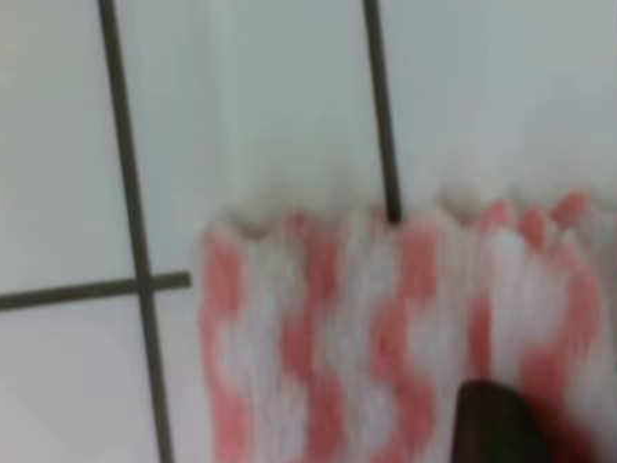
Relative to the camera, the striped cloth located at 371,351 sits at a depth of 15.1 cm.
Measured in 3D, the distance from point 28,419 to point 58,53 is 6.5 cm.
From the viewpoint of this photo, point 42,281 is 14.6 cm away.
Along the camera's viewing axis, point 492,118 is 15.2 cm out.
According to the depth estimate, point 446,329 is 15.1 cm from the camera.
